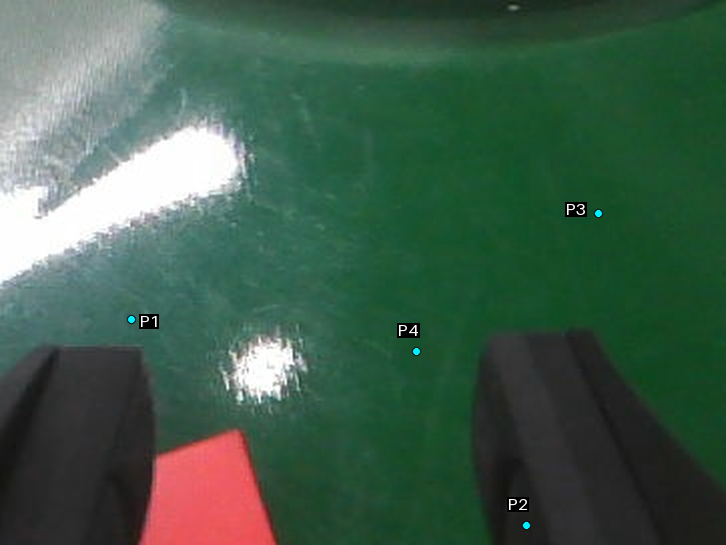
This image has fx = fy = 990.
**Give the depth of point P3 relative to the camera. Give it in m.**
0.339

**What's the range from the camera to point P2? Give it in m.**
0.098

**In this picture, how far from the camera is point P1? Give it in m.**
0.291

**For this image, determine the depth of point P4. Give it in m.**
0.303

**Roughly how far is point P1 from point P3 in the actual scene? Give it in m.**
0.159

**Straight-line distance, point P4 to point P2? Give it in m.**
0.206

